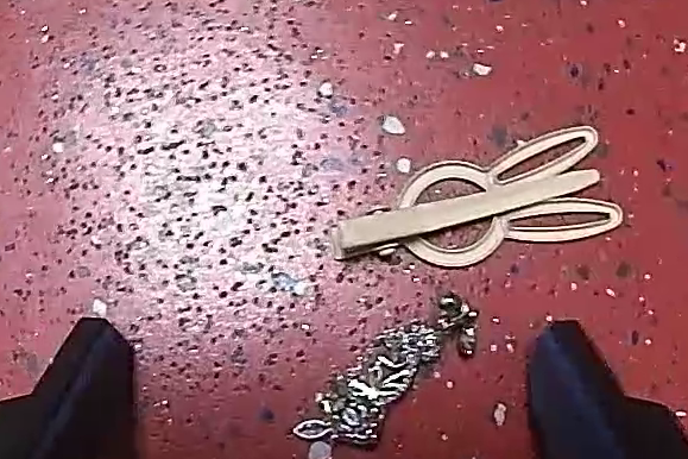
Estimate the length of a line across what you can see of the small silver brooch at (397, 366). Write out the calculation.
Real span ≈ 3.5 cm
Edge pixels: (322, 443), (462, 301)
Span in the image = sqrt((462 - 322)^2 + (443 - 301)^2) = 199 px
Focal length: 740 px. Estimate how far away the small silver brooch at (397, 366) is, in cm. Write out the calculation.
Distance = focal length * real span / span in the image = 740 * 3.5 / 199 = 13.0 cm
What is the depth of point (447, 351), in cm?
12.4
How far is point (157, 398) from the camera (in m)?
0.120
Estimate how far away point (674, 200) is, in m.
0.134
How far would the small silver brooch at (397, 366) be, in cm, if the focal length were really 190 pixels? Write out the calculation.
Distance = focal length * real span / span in the image = 190 * 3.5 / 199 = 3.3 cm
